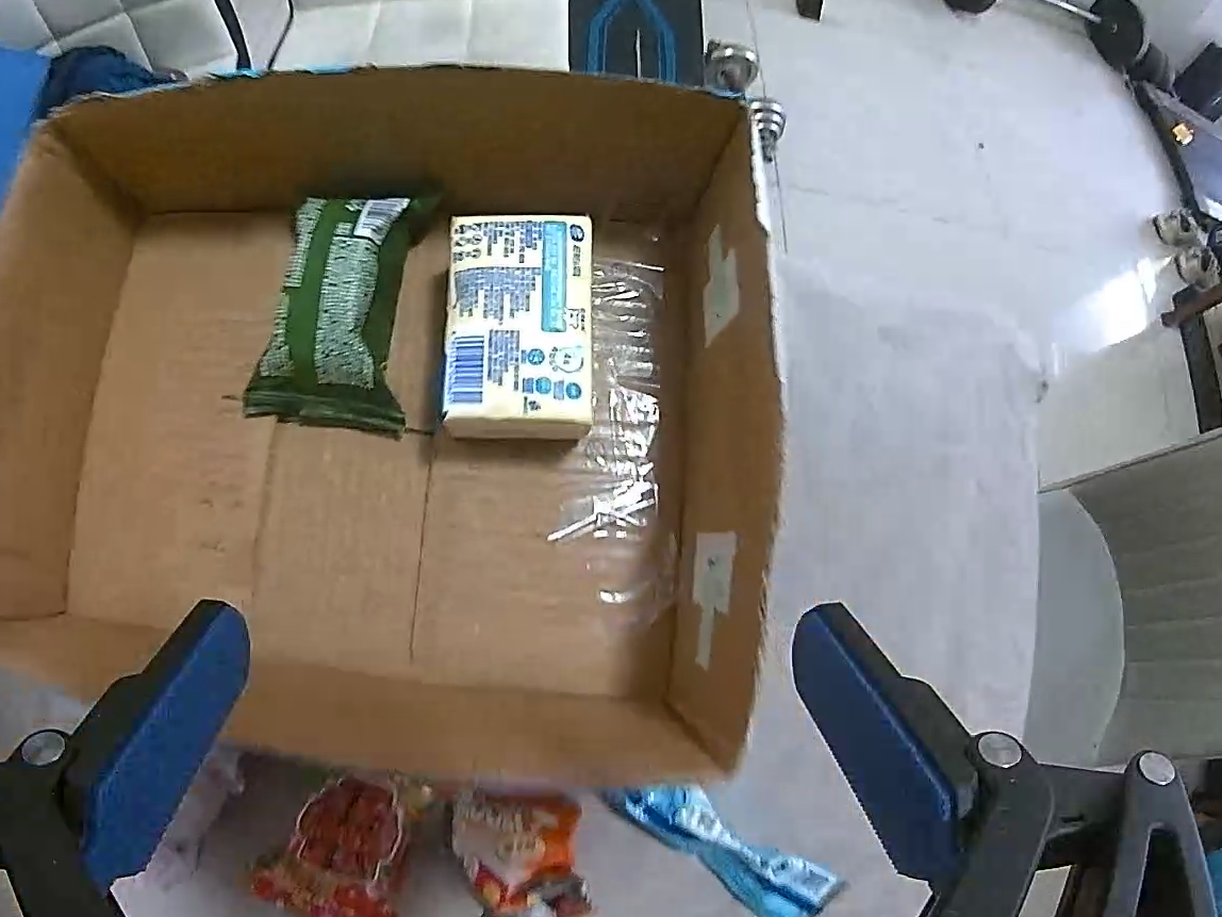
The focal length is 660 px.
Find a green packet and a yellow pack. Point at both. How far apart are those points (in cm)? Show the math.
Green packet: pixel (339, 320), depth: about 24.9 cm
Yellow pack: pixel (519, 325), depth: about 23.8 cm
Offset in the image plane: about 7.1 cm
Depth offset = 24.9 - 23.8 = 1.1 cm
Distance = sqrt(offset in the image plane^2 + depth offset^2) = sqrt(7.1^2 + 1.1^2) = 7.2 cm
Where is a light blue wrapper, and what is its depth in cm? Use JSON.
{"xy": [727, 847], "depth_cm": 23.1}
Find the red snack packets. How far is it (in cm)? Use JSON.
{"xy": [344, 857], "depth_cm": 22.2}
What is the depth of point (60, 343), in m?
0.245
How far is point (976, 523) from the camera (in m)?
0.267
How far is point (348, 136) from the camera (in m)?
0.241
